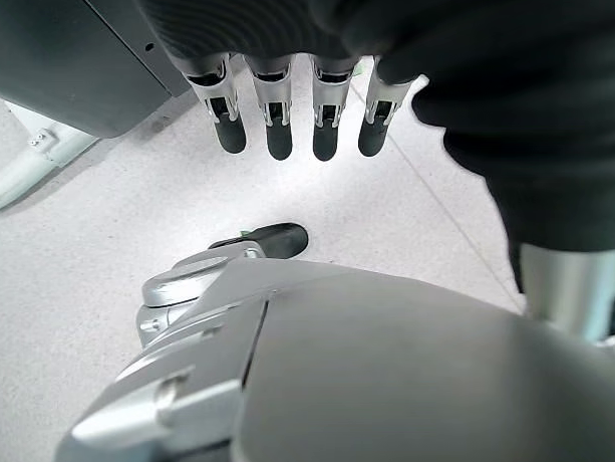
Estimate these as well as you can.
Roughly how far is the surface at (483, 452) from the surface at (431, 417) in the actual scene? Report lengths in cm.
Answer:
1.1 centimeters
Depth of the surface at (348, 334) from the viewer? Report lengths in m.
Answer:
0.097 meters
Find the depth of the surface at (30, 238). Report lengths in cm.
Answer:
59.8 centimeters
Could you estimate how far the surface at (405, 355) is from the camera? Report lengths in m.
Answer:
0.088 meters
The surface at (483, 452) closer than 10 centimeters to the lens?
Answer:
yes
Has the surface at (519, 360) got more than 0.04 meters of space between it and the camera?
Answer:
yes
